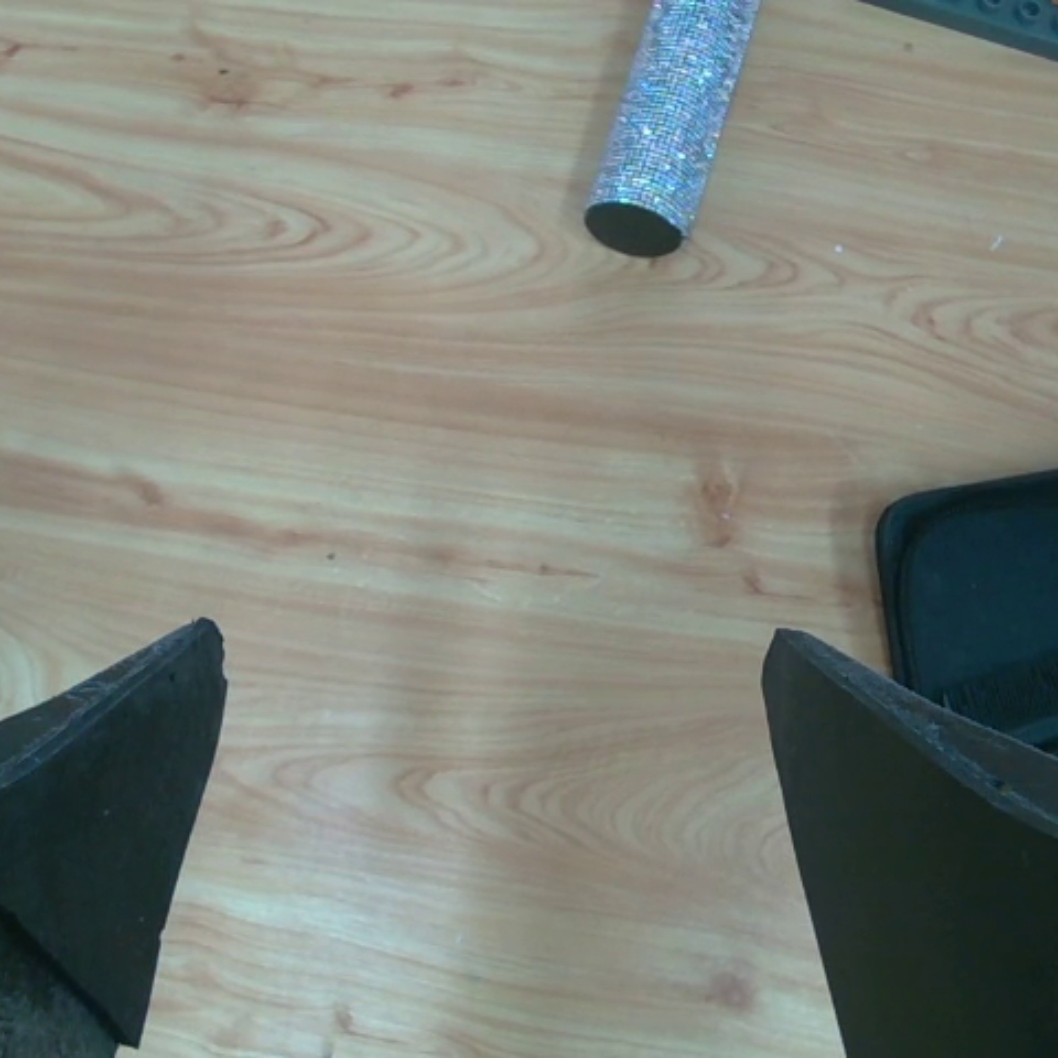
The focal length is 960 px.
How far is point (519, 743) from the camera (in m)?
0.337
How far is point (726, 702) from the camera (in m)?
0.341
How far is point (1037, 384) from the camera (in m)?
0.367
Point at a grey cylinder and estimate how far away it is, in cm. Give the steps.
Location: (688, 60)
Endpoints: (620, 104), (718, 136)
Apparent span = √((718 - 620)² + (136 - 104)²) = 103 px
True span ≈ 3.8 cm
Depth = focal length · true span / apparent span = 960 · 3.8 / 103 = 35.4 cm
